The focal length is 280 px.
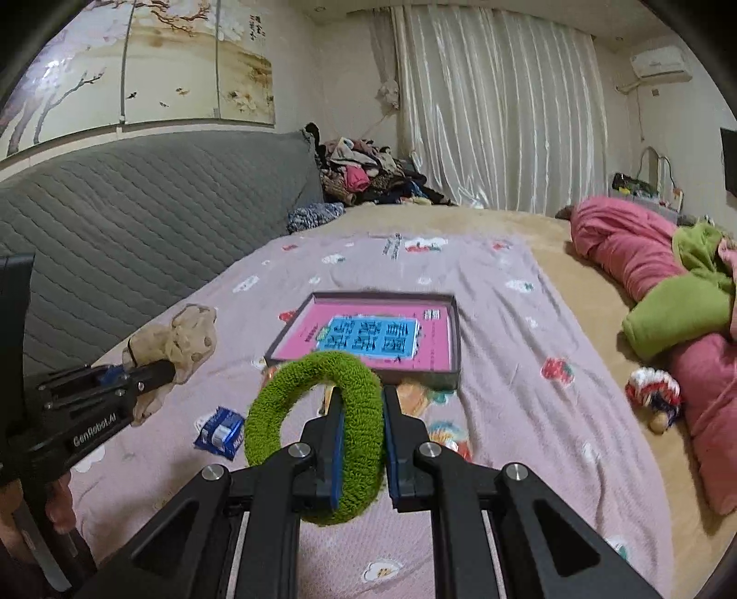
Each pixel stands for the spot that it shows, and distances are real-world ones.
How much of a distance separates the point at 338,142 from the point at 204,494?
7.724 ft

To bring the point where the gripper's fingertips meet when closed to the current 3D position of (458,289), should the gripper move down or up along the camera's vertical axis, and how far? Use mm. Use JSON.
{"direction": "up", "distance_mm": 110}

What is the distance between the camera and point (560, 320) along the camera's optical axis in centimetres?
47.8

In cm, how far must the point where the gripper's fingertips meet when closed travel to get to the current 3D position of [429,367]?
31.3

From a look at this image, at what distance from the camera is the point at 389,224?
1.237 meters

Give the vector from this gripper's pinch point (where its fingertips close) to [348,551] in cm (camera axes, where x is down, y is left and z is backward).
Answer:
(17.3, 1.7, -6.6)

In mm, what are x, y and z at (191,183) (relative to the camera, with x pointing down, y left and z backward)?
(-499, 628, -784)

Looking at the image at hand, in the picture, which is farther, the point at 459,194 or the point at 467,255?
the point at 459,194

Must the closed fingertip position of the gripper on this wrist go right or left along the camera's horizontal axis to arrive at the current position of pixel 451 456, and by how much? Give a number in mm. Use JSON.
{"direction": "right", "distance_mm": 23}

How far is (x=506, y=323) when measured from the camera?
497 mm

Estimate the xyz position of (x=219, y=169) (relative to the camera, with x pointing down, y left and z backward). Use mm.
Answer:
(-620, 597, -914)

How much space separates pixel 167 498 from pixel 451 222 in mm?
1359

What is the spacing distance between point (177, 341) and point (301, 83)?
2.652 metres

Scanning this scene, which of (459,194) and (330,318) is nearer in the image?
(330,318)

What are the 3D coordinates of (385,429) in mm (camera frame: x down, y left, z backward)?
(36, -7, -91)

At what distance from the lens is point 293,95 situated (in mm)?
1670

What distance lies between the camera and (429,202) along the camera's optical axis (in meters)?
1.934

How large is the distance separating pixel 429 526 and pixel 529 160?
294.2 cm

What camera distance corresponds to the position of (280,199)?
1327 millimetres

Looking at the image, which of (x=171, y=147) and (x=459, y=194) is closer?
(x=171, y=147)

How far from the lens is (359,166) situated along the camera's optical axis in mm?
1833

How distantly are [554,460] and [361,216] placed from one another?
146.8 cm

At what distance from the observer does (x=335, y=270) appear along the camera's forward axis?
2.494 ft

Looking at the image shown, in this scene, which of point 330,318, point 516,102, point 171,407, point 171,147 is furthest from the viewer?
point 516,102

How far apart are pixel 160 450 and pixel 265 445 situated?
33.6 centimetres

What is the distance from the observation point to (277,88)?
57.73 inches

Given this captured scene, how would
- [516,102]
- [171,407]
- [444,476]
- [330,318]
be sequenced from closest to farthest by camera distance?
1. [444,476]
2. [171,407]
3. [330,318]
4. [516,102]
